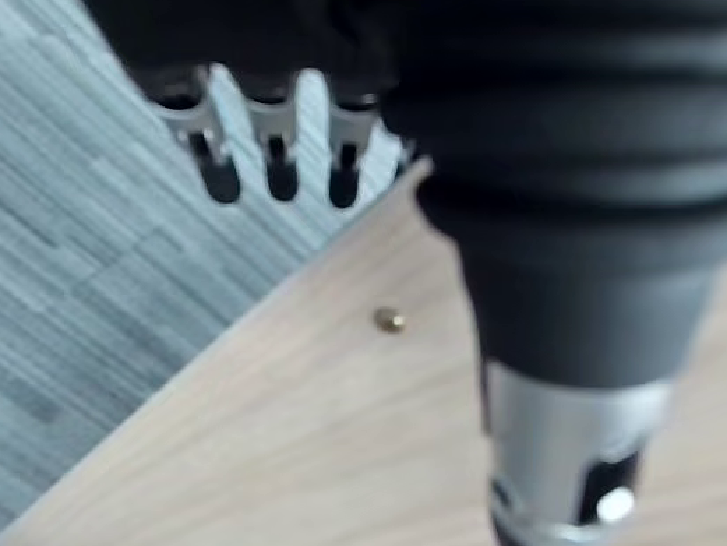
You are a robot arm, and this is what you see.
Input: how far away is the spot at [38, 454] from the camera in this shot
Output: Relative to the camera, the spot at [38, 454] sits at a depth of 51.5 centimeters.
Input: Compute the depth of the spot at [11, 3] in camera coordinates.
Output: The camera sees the spot at [11, 3] at a depth of 85.7 centimeters.
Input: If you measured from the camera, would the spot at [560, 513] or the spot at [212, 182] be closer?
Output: Of the two, the spot at [560, 513] and the spot at [212, 182], the one nearest the camera is the spot at [560, 513].
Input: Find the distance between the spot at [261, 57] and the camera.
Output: The spot at [261, 57] is at a depth of 6.5 centimeters.
